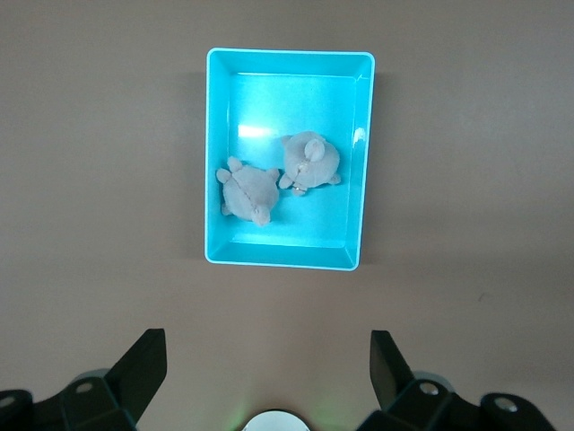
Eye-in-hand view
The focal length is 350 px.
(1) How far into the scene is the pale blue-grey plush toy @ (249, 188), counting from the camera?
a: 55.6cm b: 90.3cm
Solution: a
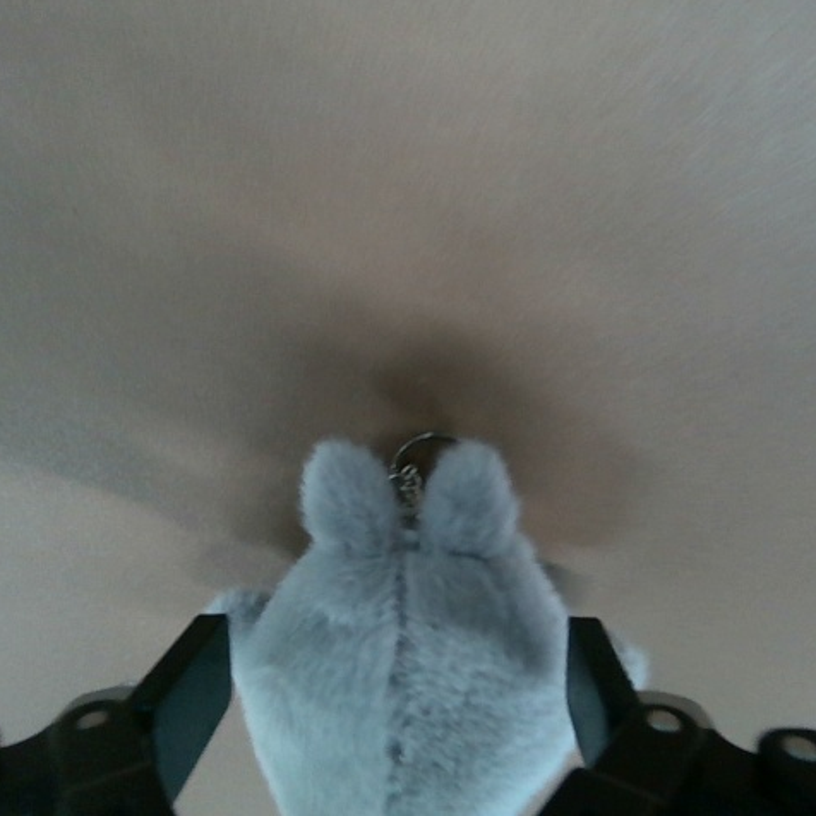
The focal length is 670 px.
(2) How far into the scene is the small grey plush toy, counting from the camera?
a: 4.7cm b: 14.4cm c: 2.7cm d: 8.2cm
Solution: b
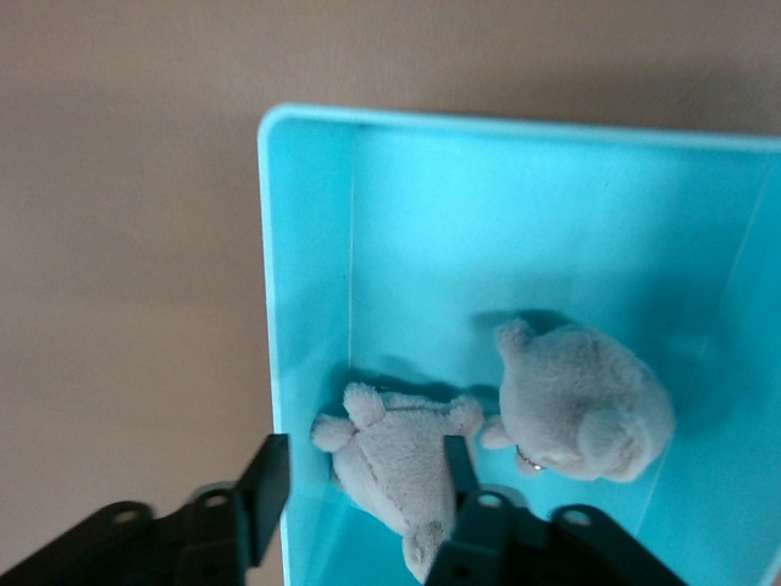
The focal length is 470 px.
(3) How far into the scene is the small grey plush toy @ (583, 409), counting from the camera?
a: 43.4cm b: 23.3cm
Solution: b
